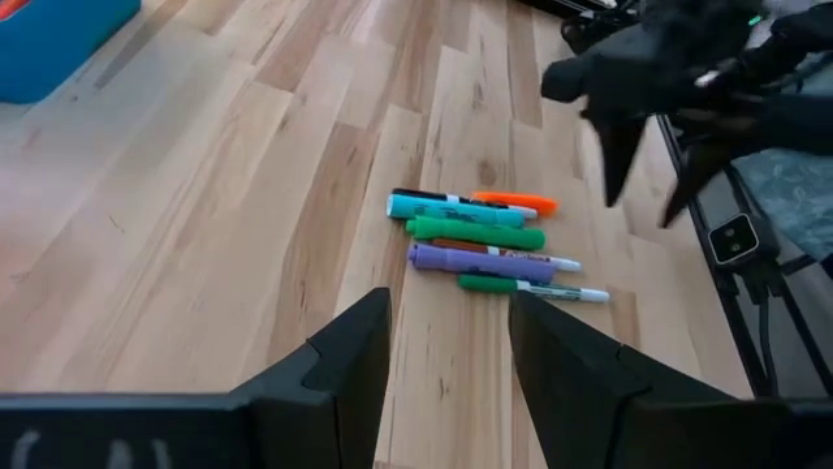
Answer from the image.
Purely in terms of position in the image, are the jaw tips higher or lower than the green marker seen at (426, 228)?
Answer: lower
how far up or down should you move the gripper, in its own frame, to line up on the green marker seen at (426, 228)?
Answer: down by 5.2 centimeters
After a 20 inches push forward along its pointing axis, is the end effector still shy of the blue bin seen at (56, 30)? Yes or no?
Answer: no
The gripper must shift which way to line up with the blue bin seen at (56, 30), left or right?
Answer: left
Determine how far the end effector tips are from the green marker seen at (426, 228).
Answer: 22.8 centimeters
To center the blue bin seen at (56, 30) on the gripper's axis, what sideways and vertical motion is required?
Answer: left by 27.5 centimeters, up by 9.4 centimeters
